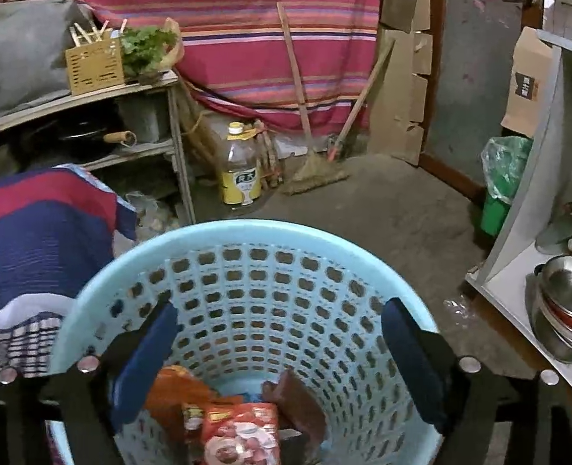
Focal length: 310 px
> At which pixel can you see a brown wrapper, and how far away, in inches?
(301, 404), 11.8 inches
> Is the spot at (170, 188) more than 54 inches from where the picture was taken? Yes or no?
no
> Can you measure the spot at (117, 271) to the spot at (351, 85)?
55.8 inches
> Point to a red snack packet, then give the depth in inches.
(241, 455), 8.6 inches
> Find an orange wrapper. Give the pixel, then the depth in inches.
(171, 395), 9.2 inches
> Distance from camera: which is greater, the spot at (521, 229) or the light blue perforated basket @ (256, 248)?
the spot at (521, 229)
